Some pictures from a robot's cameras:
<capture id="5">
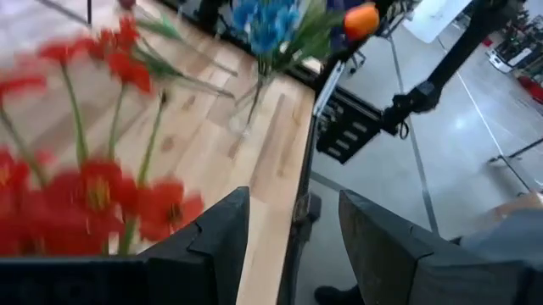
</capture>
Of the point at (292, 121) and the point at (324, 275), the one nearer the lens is the point at (292, 121).
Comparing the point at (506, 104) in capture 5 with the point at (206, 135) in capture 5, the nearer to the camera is the point at (206, 135) in capture 5.
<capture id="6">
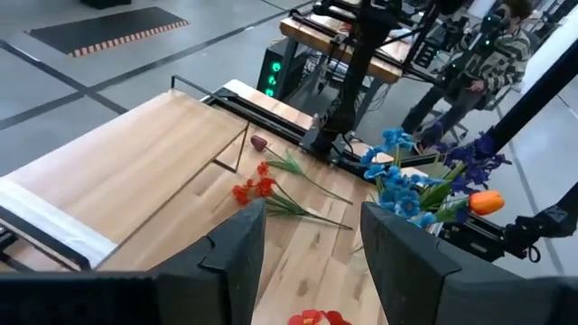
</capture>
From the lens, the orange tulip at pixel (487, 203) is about 43cm away.
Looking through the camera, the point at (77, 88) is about 207cm away.
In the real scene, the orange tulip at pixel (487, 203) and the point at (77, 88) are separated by 253cm, point to point.
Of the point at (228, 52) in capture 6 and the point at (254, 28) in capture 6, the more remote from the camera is the point at (254, 28) in capture 6.
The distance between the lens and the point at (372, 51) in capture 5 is 380cm.
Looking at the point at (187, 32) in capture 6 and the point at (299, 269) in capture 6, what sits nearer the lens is the point at (299, 269) in capture 6.
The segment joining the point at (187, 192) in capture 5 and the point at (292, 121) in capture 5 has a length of 32cm.
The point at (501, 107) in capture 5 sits 519cm from the camera.
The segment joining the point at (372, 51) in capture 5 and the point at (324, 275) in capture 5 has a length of 334cm.
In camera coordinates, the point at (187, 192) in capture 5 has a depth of 43cm.
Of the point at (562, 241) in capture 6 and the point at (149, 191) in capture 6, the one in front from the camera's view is the point at (149, 191) in capture 6.
